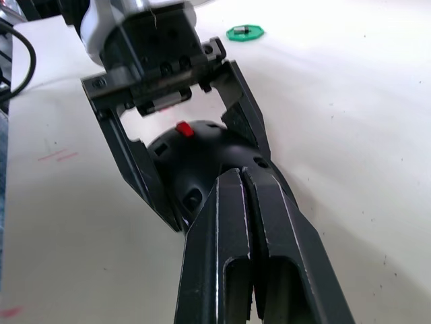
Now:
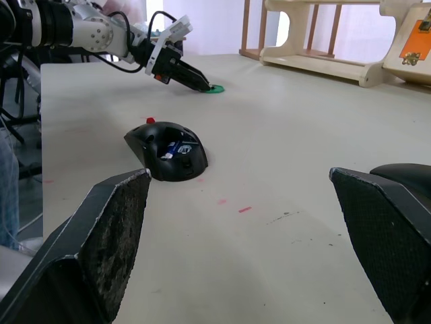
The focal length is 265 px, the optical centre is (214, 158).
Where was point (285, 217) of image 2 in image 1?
out of view
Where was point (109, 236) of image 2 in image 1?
on the gripper
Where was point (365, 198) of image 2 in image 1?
on the gripper
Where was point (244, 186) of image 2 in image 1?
[389, 274]
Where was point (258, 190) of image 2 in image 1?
[425, 287]
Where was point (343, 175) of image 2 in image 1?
on the gripper
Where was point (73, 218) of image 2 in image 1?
on the gripper
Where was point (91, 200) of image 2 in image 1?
on the gripper
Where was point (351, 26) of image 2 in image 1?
out of view
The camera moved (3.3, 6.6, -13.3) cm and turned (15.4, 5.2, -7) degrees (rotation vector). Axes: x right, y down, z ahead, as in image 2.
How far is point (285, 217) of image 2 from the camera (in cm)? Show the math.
Match in image 1: out of view, so can't triangulate
Depth by eye ≈ 20.1 cm
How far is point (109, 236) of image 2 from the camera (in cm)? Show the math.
Match in image 1: it moves with the camera, so can't triangulate
Depth by eye ≈ 6.7 cm
